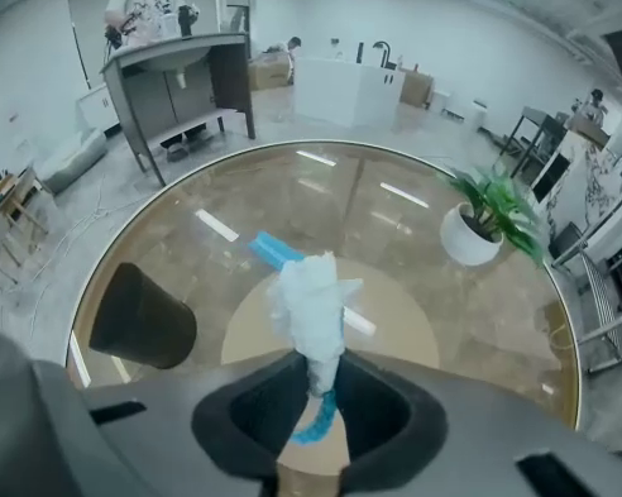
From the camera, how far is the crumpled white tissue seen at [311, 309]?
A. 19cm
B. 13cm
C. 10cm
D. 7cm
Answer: C. 10cm
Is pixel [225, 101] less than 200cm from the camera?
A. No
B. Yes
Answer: B. Yes
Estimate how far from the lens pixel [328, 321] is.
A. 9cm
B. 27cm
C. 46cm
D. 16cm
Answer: A. 9cm
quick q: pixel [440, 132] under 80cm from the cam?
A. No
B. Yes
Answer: A. No
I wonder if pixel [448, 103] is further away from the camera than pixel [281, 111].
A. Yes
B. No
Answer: A. Yes
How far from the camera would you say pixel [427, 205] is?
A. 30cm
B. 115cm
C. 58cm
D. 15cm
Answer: A. 30cm
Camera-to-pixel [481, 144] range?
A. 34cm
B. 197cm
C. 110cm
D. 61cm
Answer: B. 197cm
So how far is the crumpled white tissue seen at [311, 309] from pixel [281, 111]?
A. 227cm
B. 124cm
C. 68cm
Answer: A. 227cm
